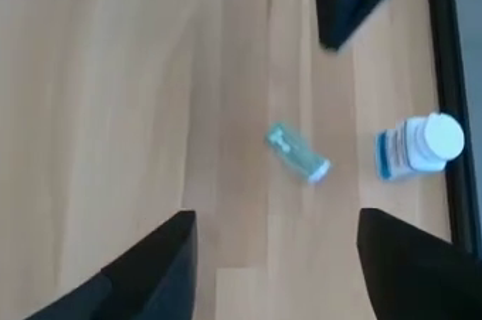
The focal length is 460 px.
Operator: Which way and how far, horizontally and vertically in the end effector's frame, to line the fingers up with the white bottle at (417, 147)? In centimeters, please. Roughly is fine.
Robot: 15 cm to the right and 8 cm down
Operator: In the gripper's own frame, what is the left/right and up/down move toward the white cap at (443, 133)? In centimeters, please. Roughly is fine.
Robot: 16 cm to the right and 7 cm down
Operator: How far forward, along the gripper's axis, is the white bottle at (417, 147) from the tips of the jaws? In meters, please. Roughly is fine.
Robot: 0.28 m
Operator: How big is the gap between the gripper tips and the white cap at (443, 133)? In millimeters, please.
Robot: 328 mm
